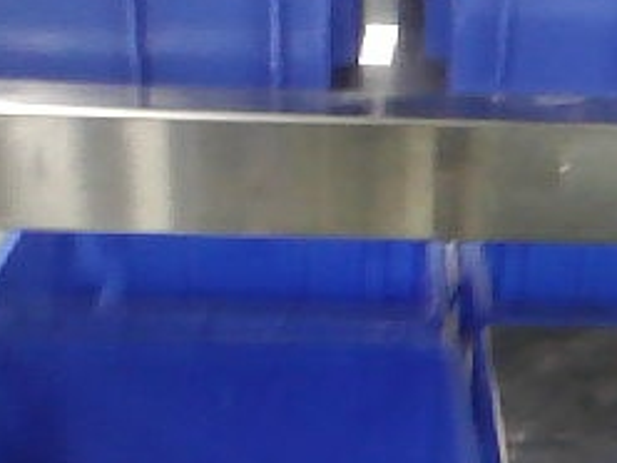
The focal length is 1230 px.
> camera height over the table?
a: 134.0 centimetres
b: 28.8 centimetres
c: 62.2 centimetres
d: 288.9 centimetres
b
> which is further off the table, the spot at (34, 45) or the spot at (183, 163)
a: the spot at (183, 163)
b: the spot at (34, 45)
b
